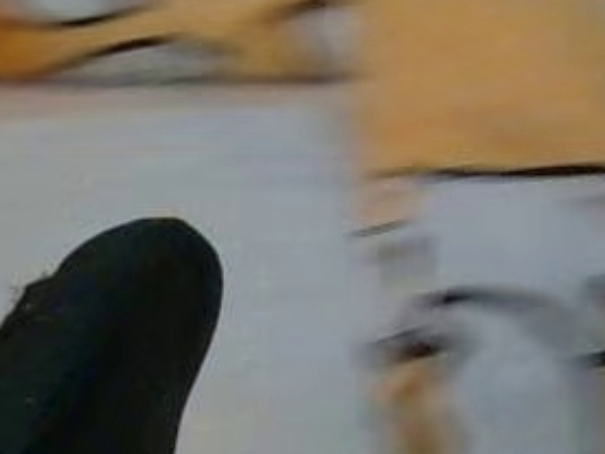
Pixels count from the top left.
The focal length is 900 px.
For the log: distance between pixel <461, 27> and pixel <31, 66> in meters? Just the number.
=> 0.255
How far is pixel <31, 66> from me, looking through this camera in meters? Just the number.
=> 0.536
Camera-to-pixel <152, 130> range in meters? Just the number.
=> 0.497
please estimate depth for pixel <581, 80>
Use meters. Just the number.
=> 0.403
